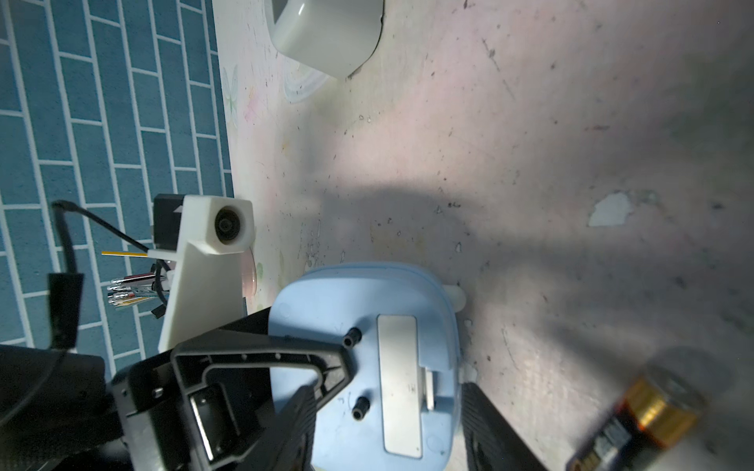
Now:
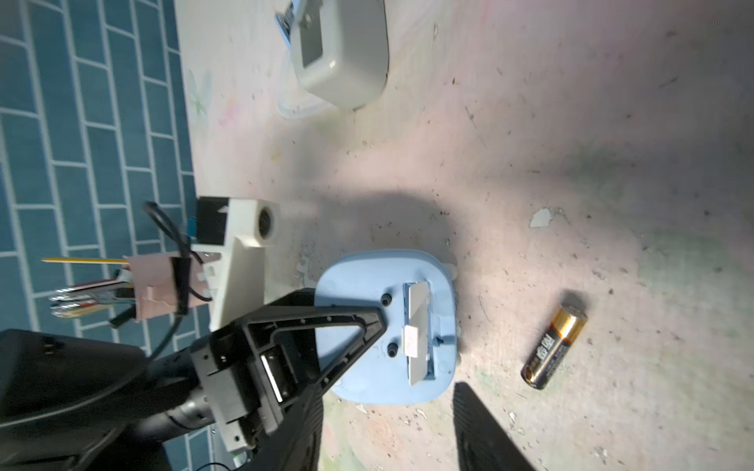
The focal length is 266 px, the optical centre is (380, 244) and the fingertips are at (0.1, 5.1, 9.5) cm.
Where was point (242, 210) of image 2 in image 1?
[195, 211]
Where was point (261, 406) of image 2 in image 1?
[191, 462]
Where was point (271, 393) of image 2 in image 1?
[201, 447]
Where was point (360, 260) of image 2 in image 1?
[323, 279]
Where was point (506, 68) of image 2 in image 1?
out of view
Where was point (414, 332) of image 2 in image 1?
[394, 385]
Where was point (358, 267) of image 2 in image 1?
[320, 289]
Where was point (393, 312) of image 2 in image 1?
[362, 355]
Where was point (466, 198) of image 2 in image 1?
[484, 181]
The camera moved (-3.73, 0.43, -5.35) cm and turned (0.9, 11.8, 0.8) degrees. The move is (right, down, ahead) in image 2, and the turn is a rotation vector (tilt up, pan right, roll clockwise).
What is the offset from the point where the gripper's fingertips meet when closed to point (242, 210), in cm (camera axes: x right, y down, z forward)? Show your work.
Match in image 1: (195, 211)
Lens distortion: small
Without the rotation = (195, 211) rotated by (-0.9, -11.8, -0.8) degrees = (99, 213)
Disparity in x = 99 - 242 = -143 px
Pixels from centre = 99 - 380 = -281 px
Depth = (focal length * move right - pixels from centre * move ahead) / disparity = (266 * (-3.73) - (-281) * (-5.35)) / (-143) = (-992.18 - 1503.35) / (-143) = -2495.53 / (-143) = 17.5 cm
Right of the camera ≈ -9.2 cm
Down from the camera ≈ -2.0 cm
From the fingertips = (right, down, depth) - fingertips = (-9.2, -2.0, 17.5) - (0.1, 5.1, 9.5) = (-9.3, -7.1, 8.0) cm
Is that point where the fingertips would close? no
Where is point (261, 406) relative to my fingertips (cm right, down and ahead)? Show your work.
Match in image 1: (191, 462)
Lens distortion: small
Without the rotation = (191, 462) rotated by (-0.9, -11.8, -0.8) degrees = (93, 518)
Disparity in x = 93 - 261 = -168 px
Pixels from centre = 93 - 380 = -287 px
Depth = (focal length * move right - pixels from centre * move ahead) / disparity = (266 * (-3.73) - (-287) * (-5.35)) / (-168) = (-992.18 - 1535.45) / (-168) = -2527.63 / (-168) = 15.0 cm
Right of the camera ≈ -6.8 cm
Down from the camera ≈ 8.5 cm
From the fingertips = (right, down, depth) - fingertips = (-6.8, 8.5, 15.0) - (0.1, 5.1, 9.5) = (-6.9, 3.4, 5.5) cm
Is that point where the fingertips would close? no
